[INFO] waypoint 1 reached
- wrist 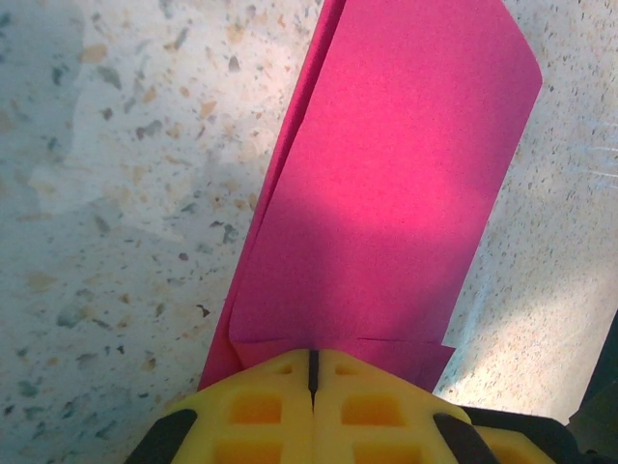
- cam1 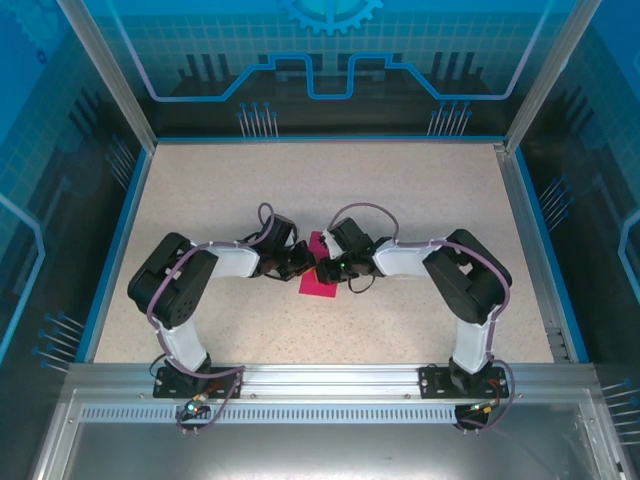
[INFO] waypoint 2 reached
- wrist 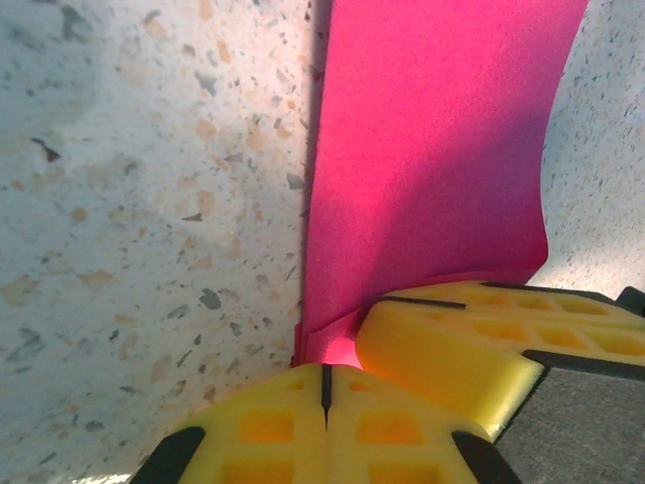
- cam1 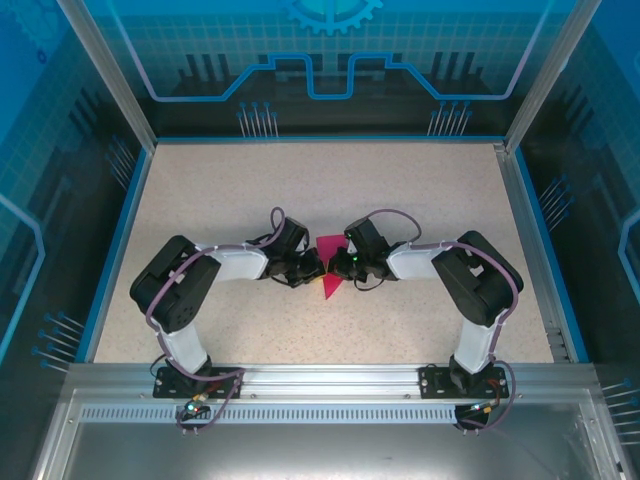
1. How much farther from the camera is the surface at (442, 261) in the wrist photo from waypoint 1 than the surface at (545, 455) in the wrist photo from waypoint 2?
0.054 m.
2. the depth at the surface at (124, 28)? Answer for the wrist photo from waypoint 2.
About 0.049 m.
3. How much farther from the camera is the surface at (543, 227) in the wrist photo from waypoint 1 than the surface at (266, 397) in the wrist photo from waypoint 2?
0.116 m.
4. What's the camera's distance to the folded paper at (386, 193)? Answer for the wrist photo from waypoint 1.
About 0.097 m.
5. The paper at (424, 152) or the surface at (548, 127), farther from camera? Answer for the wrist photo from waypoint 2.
The surface at (548, 127).
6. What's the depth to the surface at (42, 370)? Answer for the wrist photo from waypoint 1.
About 0.055 m.
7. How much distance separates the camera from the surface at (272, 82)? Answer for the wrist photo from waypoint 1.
About 0.067 m.
